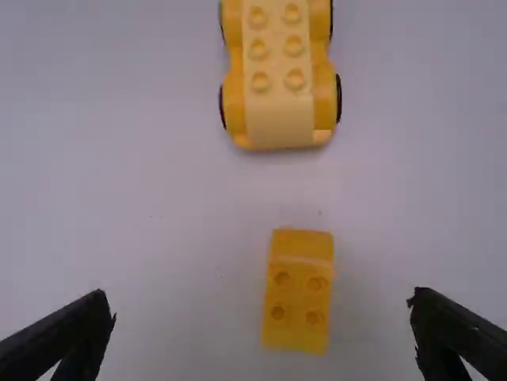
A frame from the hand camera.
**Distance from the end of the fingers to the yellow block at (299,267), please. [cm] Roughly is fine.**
5 centimeters

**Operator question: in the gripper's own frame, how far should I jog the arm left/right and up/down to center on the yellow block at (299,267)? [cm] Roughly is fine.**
right 2 centimeters, then down 2 centimeters

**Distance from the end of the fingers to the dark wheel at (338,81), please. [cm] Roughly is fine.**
11 centimeters

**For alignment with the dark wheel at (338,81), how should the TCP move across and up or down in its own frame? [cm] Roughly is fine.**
right 4 centimeters, then up 6 centimeters

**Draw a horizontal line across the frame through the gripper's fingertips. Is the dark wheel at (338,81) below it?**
no

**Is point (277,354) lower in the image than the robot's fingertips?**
yes

